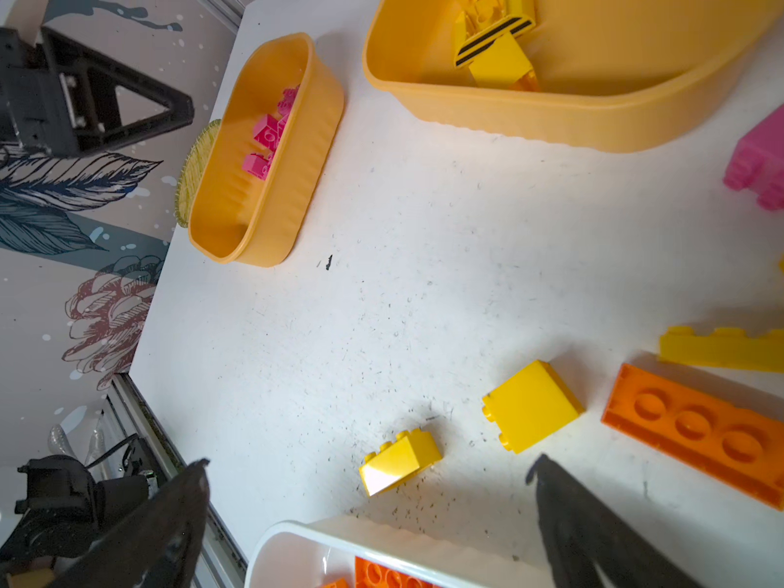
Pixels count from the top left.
Q1. If the gripper sweeps from the far right of the camera view to the far left, does it pass the small yellow plastic cube brick located at (533, 405) after or before passing its current position?
A) after
B) before
A1. B

Q2. If this photo were flipped top-to-bottom, would the small yellow plastic cube brick located at (533, 405) be to the right or left of the orange plastic brick located at (748, 450)?
A) left
B) right
A2. A

